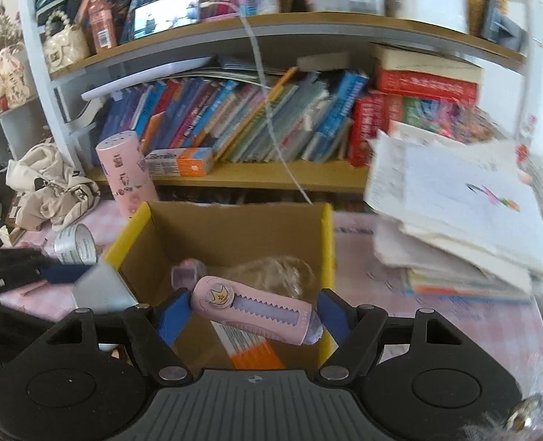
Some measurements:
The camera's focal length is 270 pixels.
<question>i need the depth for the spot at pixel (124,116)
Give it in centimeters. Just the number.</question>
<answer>52.8</answer>
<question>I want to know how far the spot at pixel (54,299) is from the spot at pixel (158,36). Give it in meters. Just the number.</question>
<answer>0.479</answer>
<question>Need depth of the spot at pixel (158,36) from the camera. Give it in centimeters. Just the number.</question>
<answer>34.8</answer>
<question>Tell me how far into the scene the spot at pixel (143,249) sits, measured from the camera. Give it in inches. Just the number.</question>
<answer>12.9</answer>
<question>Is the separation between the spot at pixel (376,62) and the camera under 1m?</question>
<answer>yep</answer>
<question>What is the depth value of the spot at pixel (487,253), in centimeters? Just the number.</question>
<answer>23.6</answer>
